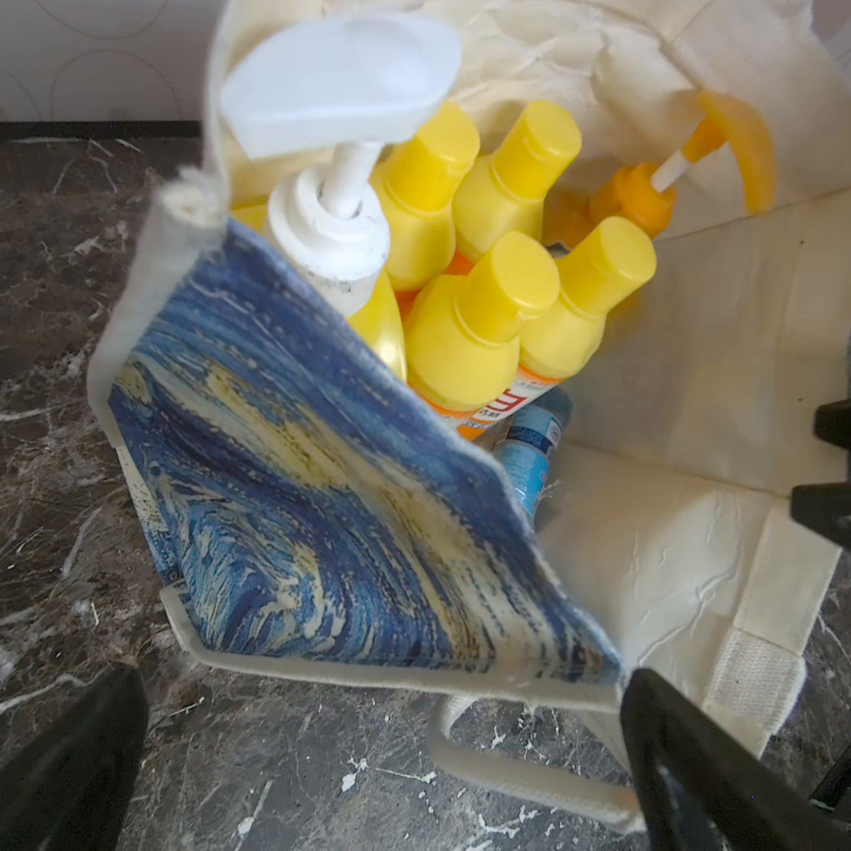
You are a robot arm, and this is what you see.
Quick sanity check: is the small bottle at (524, 450) closer than 60 cm to the end effector tips? True or false?
Answer:
True.
How far past the fingertips, in the pointing direction, is the white pump at (344, 81)? No need to be exact. Reply in plain English.
Answer:
That'd be 4 cm.
How does the arm need to move the fingertips, in the gripper frame, to reach the big yellow bottle at (467, 317)? No need to be exact. Reply in plain English.
Answer:
3 cm right, 4 cm up and 10 cm forward to reach the big yellow bottle at (467, 317).
The white pump at (344, 81) is the target. How far do I shift sideways and vertically to align? No need to be exact. Reply in plain English.
Answer:
Adjust 1 cm left and 10 cm up.
